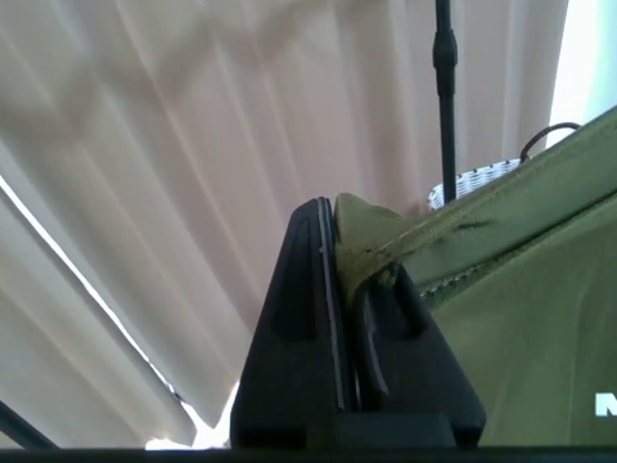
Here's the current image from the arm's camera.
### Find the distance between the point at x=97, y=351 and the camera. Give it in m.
0.811 m

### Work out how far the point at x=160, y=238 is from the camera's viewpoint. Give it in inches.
30.8 in

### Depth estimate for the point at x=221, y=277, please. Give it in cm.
88.3 cm

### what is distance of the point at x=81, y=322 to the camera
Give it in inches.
29.5 in

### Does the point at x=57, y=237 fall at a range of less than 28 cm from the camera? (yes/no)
no

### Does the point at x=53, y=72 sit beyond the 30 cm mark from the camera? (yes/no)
yes

